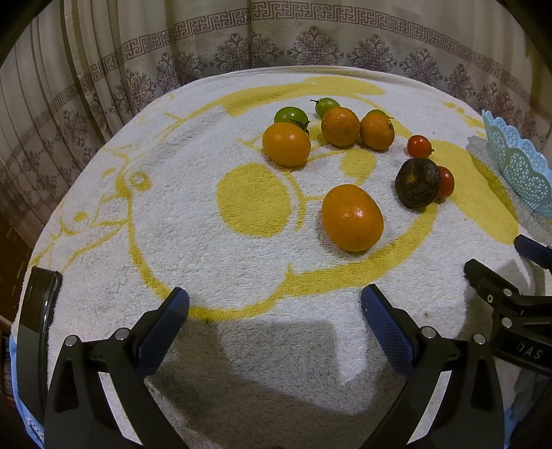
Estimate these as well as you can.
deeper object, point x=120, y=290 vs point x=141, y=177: Point x=141, y=177
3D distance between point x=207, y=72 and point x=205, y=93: 22 centimetres
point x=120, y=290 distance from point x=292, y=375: 12 centimetres
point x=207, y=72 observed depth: 43 centimetres
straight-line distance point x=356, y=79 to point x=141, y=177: 44 centimetres
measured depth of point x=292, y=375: 9 centimetres
